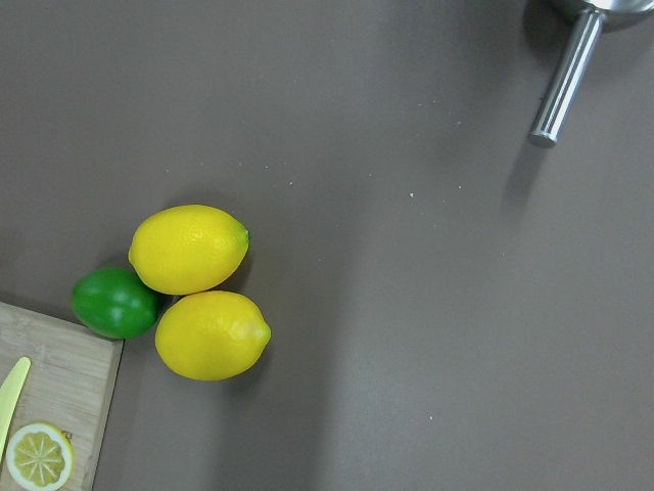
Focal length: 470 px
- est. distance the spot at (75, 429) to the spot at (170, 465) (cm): 8.5
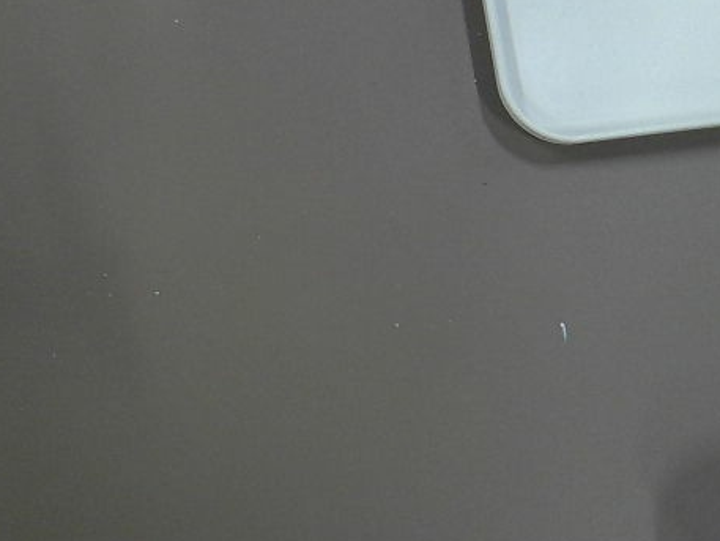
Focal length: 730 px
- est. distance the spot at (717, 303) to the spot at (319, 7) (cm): 24.6
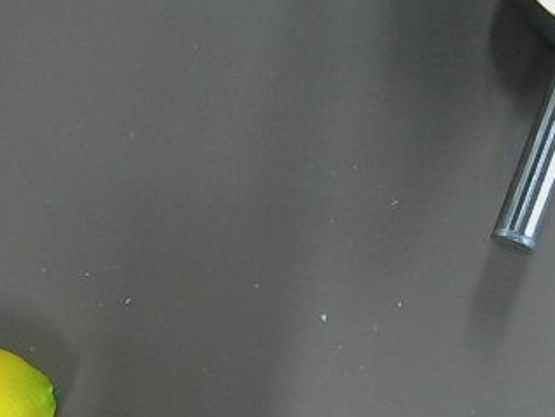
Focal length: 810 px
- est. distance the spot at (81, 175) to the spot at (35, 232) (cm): 3.7
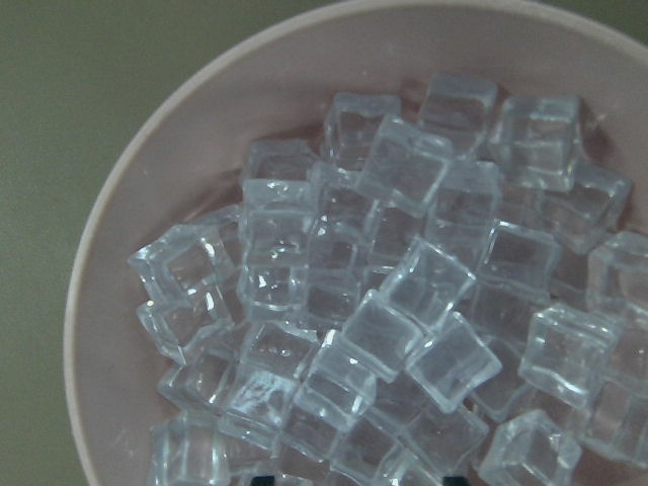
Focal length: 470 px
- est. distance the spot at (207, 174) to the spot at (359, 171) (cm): 5.3
